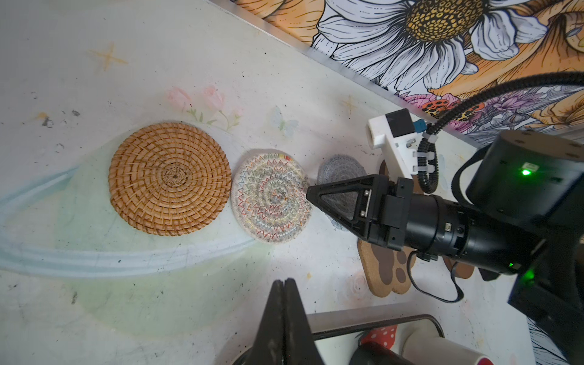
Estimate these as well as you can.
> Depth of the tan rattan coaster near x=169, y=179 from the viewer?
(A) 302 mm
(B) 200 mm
(B) 200 mm
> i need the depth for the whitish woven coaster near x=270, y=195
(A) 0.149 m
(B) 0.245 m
(B) 0.245 m
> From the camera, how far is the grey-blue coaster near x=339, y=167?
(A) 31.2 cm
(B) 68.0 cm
(A) 31.2 cm
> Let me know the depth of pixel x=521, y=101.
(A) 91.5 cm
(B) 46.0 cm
(B) 46.0 cm
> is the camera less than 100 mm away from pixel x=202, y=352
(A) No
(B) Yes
(A) No
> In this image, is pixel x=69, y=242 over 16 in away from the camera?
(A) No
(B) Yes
(A) No
